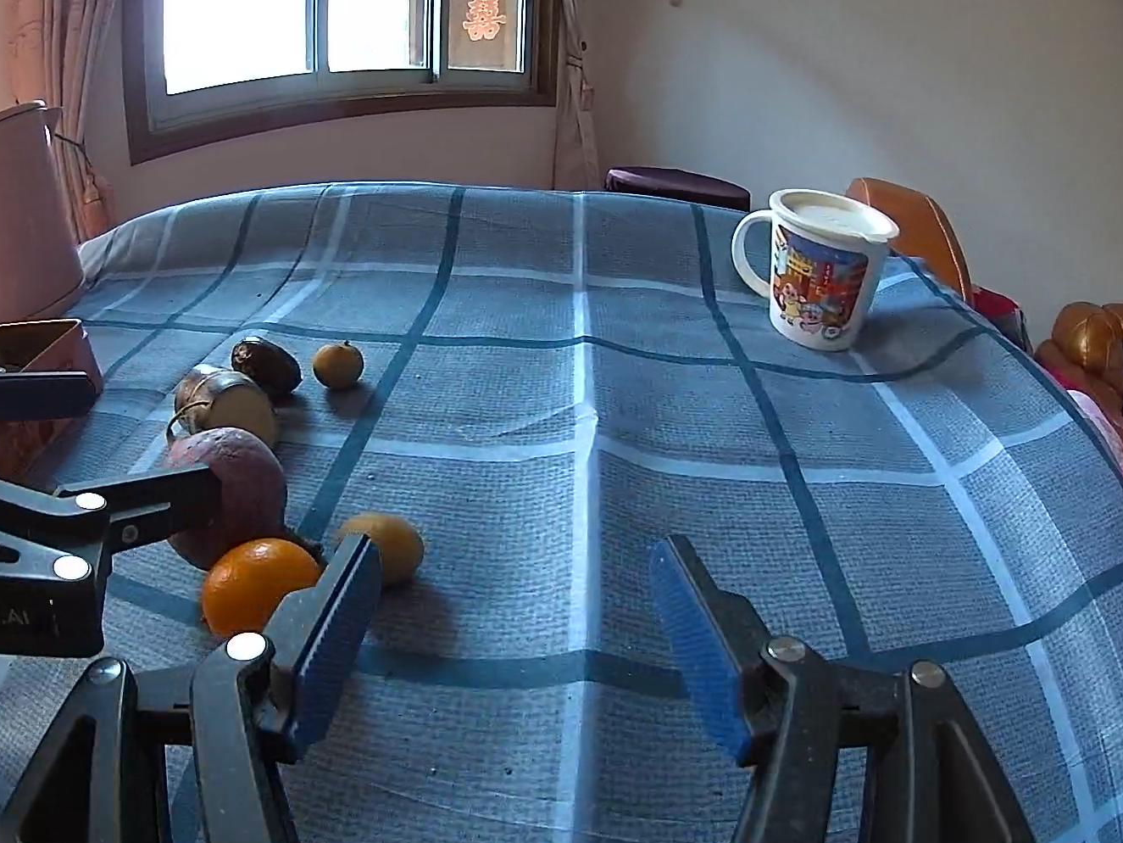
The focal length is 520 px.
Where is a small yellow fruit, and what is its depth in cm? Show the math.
Pixel: (391, 533)
Edges: (357, 515), (415, 571)
Size in pixels = sqrt((415 - 357)^2 + (571 - 515)^2) = 81 px
Physical size ≈ 2.6 cm
Distance from the camera = focal length * physical size / size in pixels = 520 * 2.6 / 81 = 16.7 cm
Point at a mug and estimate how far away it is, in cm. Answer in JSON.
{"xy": [829, 242], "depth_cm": 27.5}
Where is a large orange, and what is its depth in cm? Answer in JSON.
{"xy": [250, 579], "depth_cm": 12.9}
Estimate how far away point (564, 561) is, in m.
0.168
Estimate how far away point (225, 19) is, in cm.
95.1
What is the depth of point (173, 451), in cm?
15.2
